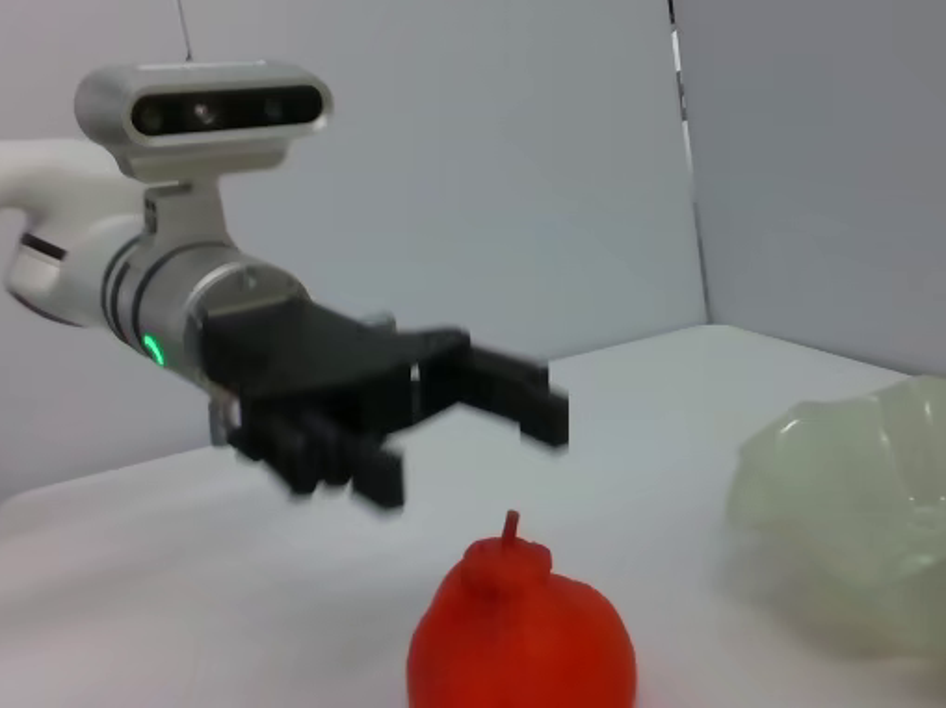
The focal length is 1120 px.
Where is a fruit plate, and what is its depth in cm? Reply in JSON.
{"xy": [889, 495], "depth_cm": 55.7}
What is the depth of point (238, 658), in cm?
51.6
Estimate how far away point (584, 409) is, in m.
0.814
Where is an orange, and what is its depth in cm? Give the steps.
Pixel: (521, 634)
Endpoints: (428, 609), (614, 609)
Size in pixels = 614 − 428 = 186 px
Real size ≈ 6.8 cm
Depth = focal length × real size / size in pixels = 1120 × 6.8 / 186 = 40.9 cm
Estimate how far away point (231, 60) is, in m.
0.848
